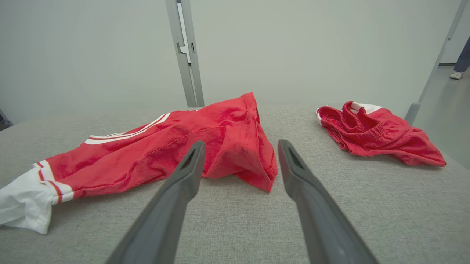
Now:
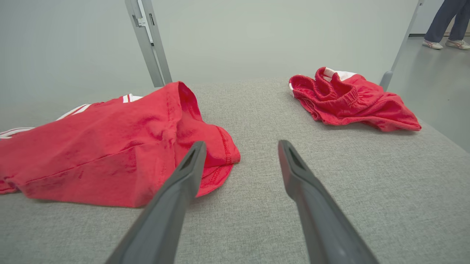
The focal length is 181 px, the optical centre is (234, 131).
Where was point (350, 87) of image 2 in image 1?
[376, 122]
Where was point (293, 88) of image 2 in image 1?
[321, 118]
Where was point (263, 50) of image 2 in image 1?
[290, 78]
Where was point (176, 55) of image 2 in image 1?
[209, 78]
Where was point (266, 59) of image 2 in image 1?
[292, 86]
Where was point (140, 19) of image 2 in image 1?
[182, 47]
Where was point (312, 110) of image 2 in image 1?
[339, 140]
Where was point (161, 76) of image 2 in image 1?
[194, 96]
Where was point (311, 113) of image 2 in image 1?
[338, 142]
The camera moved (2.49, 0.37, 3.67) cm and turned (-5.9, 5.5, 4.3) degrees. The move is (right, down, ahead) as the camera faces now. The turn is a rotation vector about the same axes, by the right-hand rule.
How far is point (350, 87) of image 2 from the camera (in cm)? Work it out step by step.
Same point in image 1: (376, 122)
Lens distortion: small
Corrected for the turn = (376, 122) rotated by (5.9, -5.5, -4.3) degrees = (350, 95)
Shift in y = 95 - 87 = 8 px, too small to triangulate
Estimated depth ~ 25.1 cm
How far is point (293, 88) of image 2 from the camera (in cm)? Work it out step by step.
Same point in image 1: (321, 118)
Lens distortion: small
Corrected for the turn = (321, 118) rotated by (5.9, -5.5, -4.3) degrees = (300, 94)
Shift in x = 300 - 293 = 7 px, too small to triangulate
Estimated depth ~ 32.1 cm
